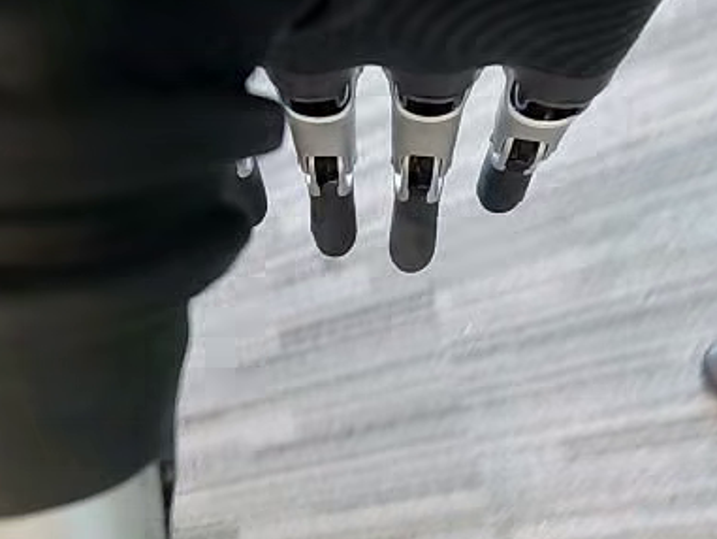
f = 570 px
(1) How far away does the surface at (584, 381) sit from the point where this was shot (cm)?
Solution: 53.2 cm
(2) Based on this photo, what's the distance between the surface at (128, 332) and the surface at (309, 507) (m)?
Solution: 0.657 m
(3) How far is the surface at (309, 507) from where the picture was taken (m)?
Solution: 0.653 m
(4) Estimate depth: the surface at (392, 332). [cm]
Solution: 62.5 cm
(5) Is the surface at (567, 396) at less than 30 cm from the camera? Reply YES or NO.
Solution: NO
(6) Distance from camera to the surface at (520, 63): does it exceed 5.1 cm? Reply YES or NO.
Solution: YES
